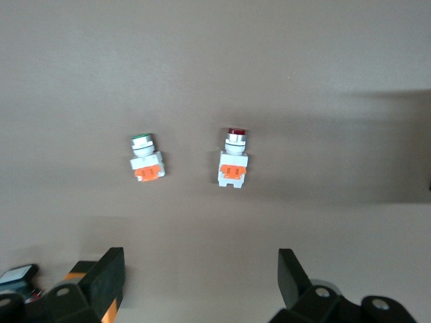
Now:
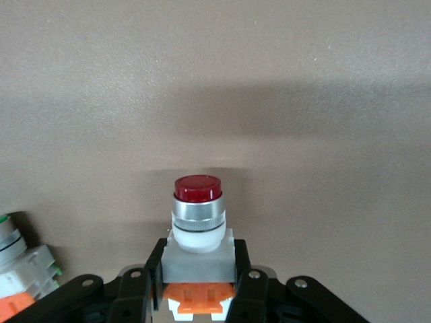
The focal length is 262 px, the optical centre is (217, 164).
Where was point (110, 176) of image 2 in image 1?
[195, 121]
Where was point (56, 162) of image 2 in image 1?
[173, 112]
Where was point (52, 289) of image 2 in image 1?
[163, 170]
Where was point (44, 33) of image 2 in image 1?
[179, 58]
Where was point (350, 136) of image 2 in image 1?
[300, 113]
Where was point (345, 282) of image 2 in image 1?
[295, 183]
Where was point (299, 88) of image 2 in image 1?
[280, 91]
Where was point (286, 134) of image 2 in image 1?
[273, 110]
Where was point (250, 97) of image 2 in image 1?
[260, 92]
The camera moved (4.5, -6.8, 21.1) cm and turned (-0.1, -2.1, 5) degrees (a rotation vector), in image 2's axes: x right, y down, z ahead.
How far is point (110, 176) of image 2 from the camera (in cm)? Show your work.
Match in image 1: (195, 121)
Lens distortion: small
Without the rotation = (195, 121) rotated by (0.1, 2.1, -5) degrees = (201, 122)
Shift in x = 201 - 110 = 91 px
Pixels from centre = 201 - 217 = -16 px
Depth = (focal length * move right - pixels from centre * move ahead) / shift = (262 * 4.5 - (-16) * 21.1) / 91 = (1179 - (-337.6)) / 91 = 1516.6 / 91 = 16.7 cm
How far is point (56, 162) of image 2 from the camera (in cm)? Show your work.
Match in image 1: (173, 112)
Lens distortion: small
Without the rotation = (173, 112) rotated by (0.1, 2.1, -5) degrees = (178, 115)
Shift in x = 178 - 56 = 122 px
Pixels from centre = 178 - 217 = -39 px
Depth = (focal length * move right - pixels from centre * move ahead) / shift = (262 * 4.5 - (-39) * 21.1) / 122 = (1179 - (-822.9)) / 122 = 2001.9 / 122 = 16.4 cm
